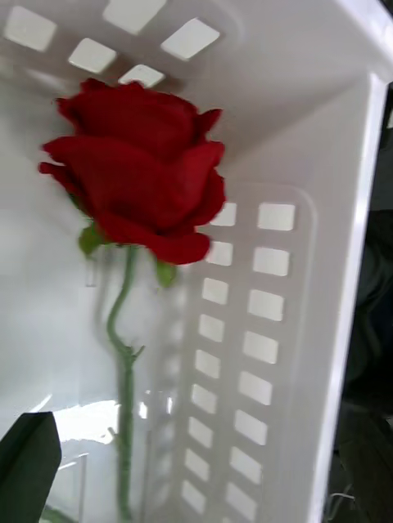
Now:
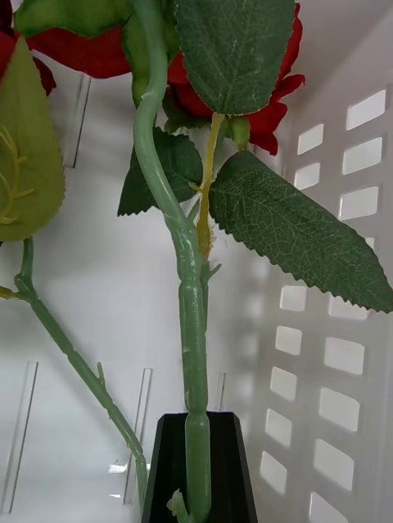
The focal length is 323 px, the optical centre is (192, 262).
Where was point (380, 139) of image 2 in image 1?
[286, 254]
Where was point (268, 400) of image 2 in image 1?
[187, 442]
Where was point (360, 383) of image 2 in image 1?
[261, 451]
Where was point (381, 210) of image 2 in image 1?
[285, 321]
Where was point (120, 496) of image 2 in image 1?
out of view
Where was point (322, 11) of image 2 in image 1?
[240, 110]
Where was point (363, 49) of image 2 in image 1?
[276, 151]
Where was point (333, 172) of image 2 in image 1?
[244, 261]
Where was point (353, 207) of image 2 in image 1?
[260, 306]
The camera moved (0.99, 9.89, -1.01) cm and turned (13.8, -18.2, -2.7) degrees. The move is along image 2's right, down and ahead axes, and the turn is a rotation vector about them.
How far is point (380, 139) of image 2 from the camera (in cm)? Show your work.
Match in image 1: (286, 254)
Lens distortion: small
Corrected for the turn = (286, 254) rotated by (-13.8, 18.2, 2.7) degrees = (417, 347)
Shift in y = 347 - 139 = 208 px
Pixels from centre = 347 - 262 = 85 px
Depth = (focal length * move down - pixels from centre * move ahead) / shift = (323 * 9.89 - 85 * (-1.01)) / 208 = (3194.47 - (-85.85)) / 208 = 3280.32 / 208 = 15.8 cm
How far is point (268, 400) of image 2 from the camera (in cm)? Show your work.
Match in image 1: (187, 442)
Lens distortion: small
Corrected for the turn = (187, 442) rotated by (-13.8, 18.2, 2.7) degrees = (290, 578)
Shift in y = 578 - 400 = 178 px
Pixels from centre = 578 - 262 = 316 px
Depth = (focal length * move down - pixels from centre * move ahead) / shift = (323 * 9.89 - 316 * (-1.01)) / 178 = (3194.47 - (-319.16)) / 178 = 3513.63 / 178 = 19.7 cm
